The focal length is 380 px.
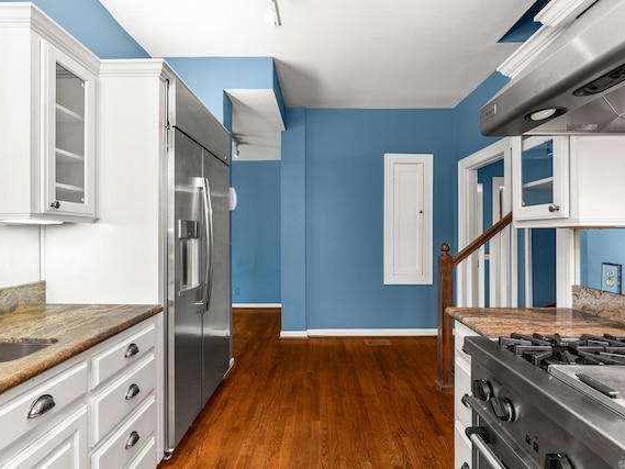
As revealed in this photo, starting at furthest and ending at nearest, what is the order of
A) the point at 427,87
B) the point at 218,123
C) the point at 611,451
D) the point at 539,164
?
the point at 427,87 → the point at 218,123 → the point at 539,164 → the point at 611,451

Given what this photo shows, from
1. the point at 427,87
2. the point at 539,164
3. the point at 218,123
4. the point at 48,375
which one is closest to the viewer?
the point at 48,375

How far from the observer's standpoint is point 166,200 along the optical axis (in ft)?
6.82

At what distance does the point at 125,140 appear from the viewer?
200cm

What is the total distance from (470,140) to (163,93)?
133 inches

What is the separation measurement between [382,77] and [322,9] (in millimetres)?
1340

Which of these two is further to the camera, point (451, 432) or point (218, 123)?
point (218, 123)

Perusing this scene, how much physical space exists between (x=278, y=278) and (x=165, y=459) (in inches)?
188

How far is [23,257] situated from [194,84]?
2018 millimetres

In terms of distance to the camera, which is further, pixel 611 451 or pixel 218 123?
pixel 218 123

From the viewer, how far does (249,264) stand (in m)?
6.87

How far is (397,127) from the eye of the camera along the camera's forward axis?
4.73 m

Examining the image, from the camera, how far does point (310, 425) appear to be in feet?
8.28

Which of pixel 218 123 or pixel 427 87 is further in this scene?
pixel 427 87

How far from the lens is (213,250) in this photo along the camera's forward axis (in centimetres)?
271

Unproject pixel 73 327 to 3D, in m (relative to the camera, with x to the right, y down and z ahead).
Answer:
(-0.94, 0.37, 1.50)

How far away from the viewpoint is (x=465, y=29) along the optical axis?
2.86 metres

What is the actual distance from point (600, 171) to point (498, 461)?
1.22 m

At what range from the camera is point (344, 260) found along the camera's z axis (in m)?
4.75

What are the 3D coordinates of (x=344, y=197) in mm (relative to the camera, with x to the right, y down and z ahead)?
(393, -462, 4736)

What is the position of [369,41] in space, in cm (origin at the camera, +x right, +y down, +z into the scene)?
(45, -154, 304)

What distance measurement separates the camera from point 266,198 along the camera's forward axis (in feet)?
22.4

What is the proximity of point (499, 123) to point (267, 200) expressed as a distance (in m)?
5.75
